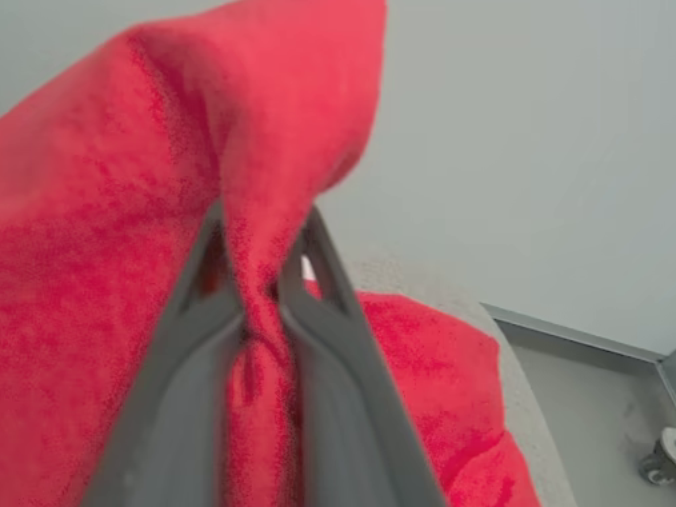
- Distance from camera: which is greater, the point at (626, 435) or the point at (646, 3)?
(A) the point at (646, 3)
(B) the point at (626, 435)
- (B) the point at (626, 435)
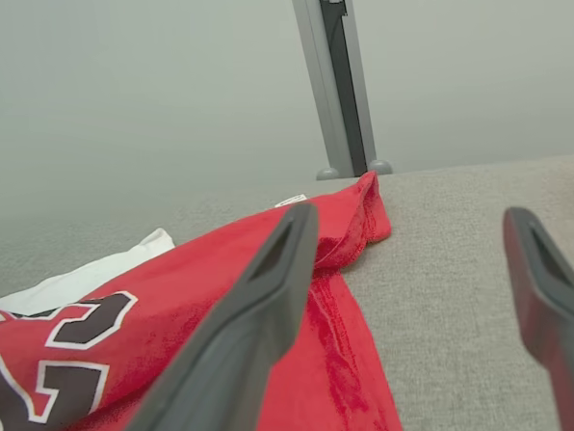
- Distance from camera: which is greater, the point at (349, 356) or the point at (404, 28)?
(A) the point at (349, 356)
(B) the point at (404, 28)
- (B) the point at (404, 28)
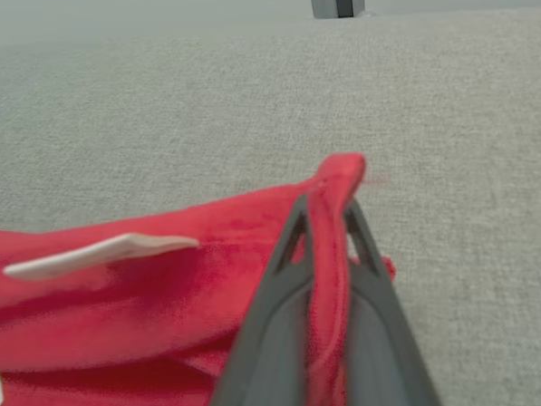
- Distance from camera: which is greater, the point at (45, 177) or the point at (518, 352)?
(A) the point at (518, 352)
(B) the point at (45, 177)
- (B) the point at (45, 177)
